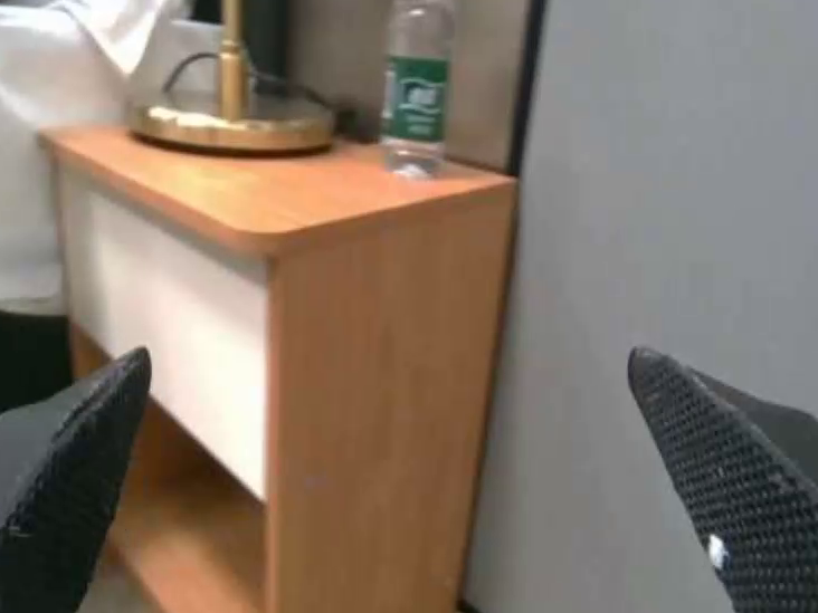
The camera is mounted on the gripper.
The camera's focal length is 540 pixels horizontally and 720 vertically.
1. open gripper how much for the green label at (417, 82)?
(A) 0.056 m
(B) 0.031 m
(A) 0.056 m
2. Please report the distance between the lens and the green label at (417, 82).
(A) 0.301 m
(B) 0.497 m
(B) 0.497 m
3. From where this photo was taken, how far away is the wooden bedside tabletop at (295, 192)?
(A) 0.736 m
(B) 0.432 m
(B) 0.432 m
